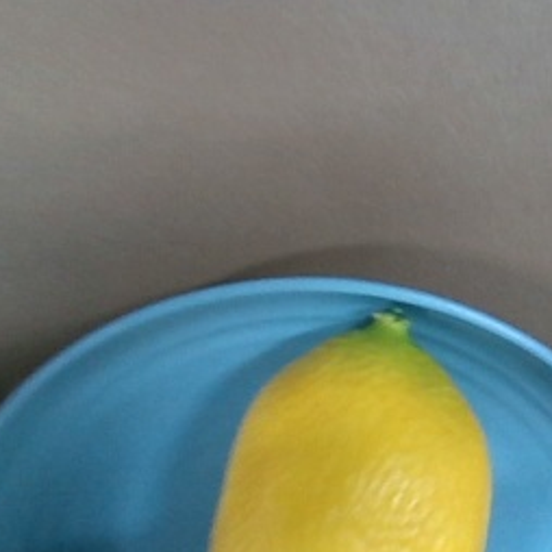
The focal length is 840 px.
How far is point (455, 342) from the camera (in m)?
0.197
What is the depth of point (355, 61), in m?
0.194
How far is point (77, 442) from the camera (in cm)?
20.6
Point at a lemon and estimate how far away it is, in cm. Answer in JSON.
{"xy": [350, 511], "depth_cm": 16.5}
